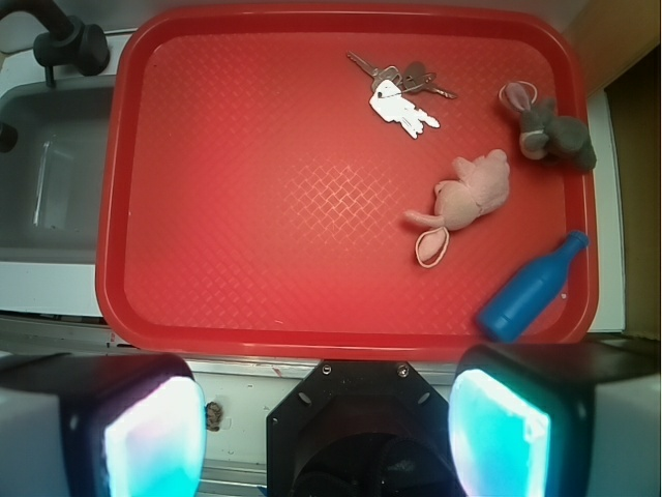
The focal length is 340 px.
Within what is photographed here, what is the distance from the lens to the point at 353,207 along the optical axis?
292mm

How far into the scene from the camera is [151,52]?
0.313 m

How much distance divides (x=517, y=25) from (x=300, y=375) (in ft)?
1.209

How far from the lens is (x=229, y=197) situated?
0.976 feet

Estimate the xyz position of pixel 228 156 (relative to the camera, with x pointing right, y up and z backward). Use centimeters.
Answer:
(-7.7, 8.6, -30.1)

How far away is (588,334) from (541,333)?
5.4cm

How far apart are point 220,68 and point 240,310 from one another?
22.1 cm

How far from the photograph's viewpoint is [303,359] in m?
0.286

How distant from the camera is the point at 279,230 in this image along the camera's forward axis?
293mm

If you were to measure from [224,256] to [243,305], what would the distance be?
0.045 m

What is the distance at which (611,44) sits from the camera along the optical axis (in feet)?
0.775

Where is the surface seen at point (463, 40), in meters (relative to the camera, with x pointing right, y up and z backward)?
(0.139, 0.197, -0.302)

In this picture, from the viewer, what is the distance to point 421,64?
11.78 inches

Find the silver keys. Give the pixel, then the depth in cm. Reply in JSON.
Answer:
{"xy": [415, 77], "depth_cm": 29.8}

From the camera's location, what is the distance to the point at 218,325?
0.288m
